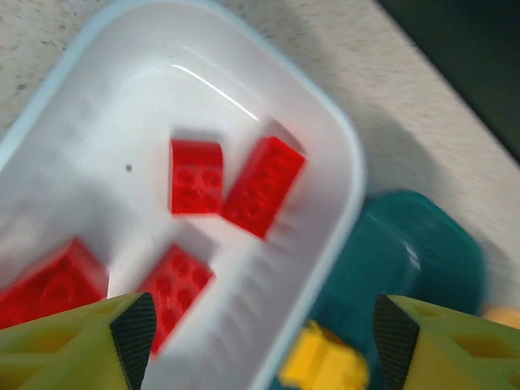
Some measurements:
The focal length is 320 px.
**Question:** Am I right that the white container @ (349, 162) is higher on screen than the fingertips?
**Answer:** yes

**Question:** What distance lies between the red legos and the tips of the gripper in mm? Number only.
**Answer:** 118

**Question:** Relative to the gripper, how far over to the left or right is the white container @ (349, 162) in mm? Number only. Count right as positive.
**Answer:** 51

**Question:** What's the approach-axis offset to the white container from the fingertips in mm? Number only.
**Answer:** 113

